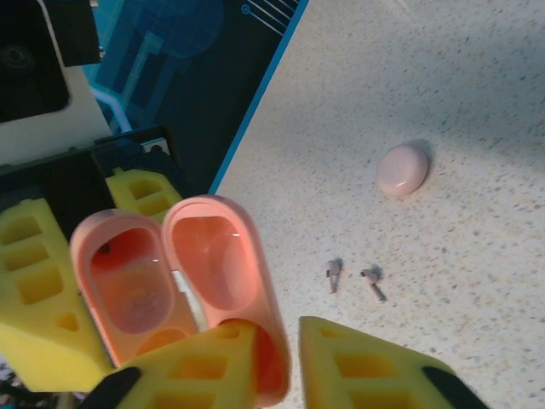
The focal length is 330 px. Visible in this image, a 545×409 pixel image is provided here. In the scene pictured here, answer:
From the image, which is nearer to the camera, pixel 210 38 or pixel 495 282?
pixel 495 282

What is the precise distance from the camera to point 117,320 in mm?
82

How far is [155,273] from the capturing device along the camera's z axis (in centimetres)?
9.0

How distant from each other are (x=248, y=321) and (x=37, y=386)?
0.069 metres

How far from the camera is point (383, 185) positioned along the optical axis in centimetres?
30.9

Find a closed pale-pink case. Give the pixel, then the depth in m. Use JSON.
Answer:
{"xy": [402, 169], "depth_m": 0.295}

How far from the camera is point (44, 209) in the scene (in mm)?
108

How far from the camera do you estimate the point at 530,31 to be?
0.851 feet

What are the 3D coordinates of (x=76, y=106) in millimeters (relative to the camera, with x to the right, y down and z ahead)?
(-80, -41, 133)

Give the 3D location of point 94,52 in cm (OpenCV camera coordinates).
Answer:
(-7.0, -6.1, 12.8)

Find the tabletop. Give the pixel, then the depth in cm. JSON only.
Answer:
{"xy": [477, 102], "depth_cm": 27.6}

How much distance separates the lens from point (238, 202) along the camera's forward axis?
2.008 feet

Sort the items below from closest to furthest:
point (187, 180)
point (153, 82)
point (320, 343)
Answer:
1. point (320, 343)
2. point (187, 180)
3. point (153, 82)

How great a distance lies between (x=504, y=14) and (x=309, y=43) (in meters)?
0.356

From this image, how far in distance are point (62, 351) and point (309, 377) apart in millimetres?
60

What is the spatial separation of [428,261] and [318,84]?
342 mm

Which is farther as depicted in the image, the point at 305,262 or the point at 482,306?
the point at 305,262

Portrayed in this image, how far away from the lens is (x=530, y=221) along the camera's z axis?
216 mm

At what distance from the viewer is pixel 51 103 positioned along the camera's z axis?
125 mm
